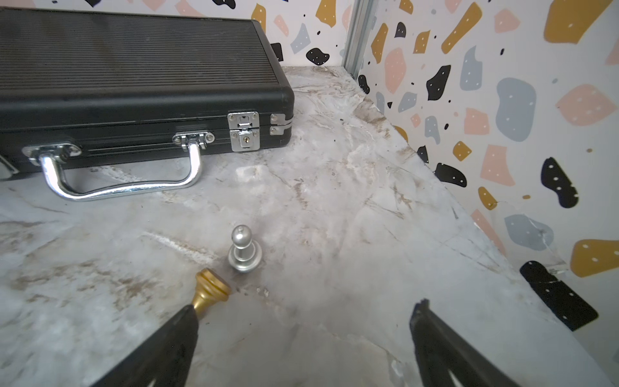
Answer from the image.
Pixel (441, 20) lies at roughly 28 cm from the camera.
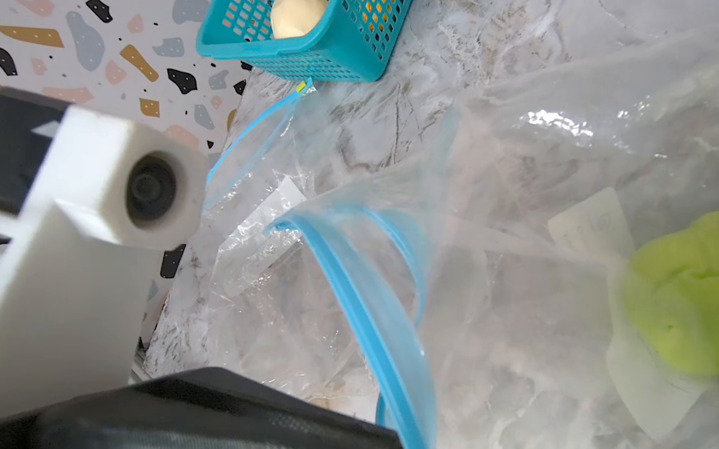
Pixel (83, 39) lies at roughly 62 cm from the camera.
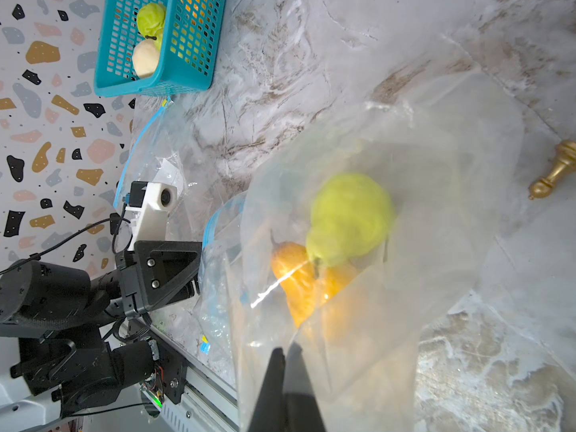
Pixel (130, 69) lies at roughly 53 cm from the camera.
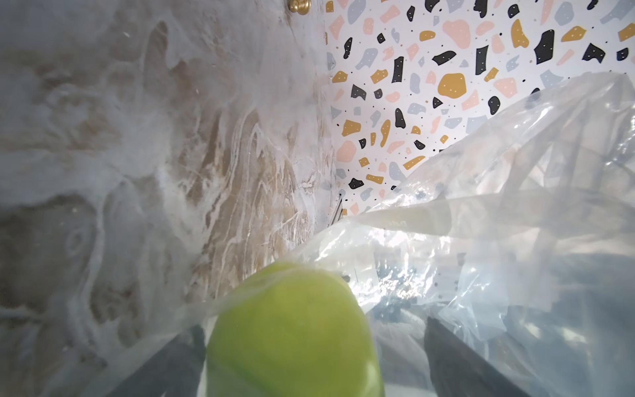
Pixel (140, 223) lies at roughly 10 cm from the camera.
